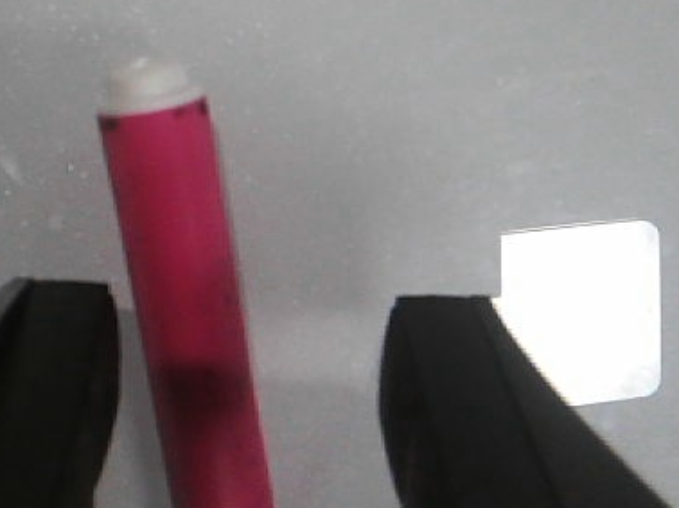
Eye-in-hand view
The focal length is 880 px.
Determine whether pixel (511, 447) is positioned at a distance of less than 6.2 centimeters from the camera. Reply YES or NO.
NO.
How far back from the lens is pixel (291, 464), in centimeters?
Approx. 15.0 centimeters.
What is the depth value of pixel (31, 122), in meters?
Approx. 0.129 meters.
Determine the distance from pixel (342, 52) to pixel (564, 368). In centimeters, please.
Approx. 6.4 centimeters.
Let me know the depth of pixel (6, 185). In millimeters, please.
Approx. 131 millimeters.
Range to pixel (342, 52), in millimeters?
Approx. 134 millimeters.
